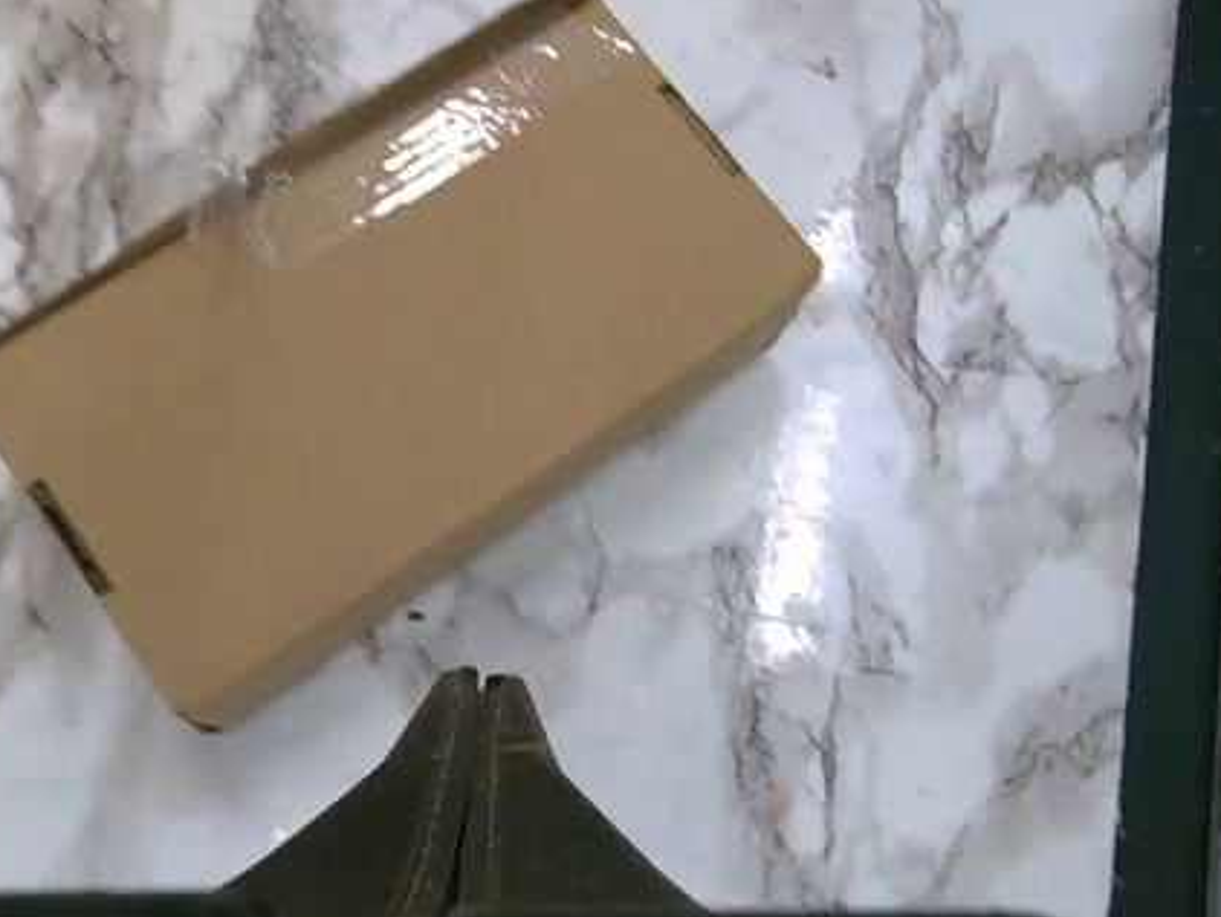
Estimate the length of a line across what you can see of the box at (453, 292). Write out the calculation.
Physical size ≈ 17.6 cm
Edges: (77, 554), (699, 122)
Size in pixels = √((699 − 77)² + (554 − 122)²) = 757 px
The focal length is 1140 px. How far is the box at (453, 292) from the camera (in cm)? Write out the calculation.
Depth = focal length × physical size / size in pixels = 1140 × 17.6 / 757 = 26.5 cm
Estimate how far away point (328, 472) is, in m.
0.25
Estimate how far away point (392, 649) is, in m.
0.29
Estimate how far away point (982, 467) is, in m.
0.32
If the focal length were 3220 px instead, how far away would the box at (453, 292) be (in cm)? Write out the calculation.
Depth = focal length × physical size / size in pixels = 3220 × 17.6 / 757 = 74.9 cm
